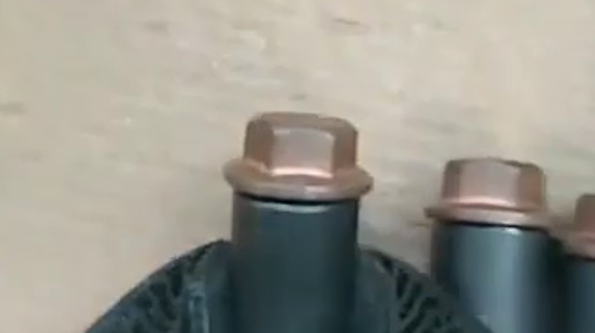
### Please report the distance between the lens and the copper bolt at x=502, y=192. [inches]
4.5 in

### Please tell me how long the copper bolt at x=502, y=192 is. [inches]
0.6 in

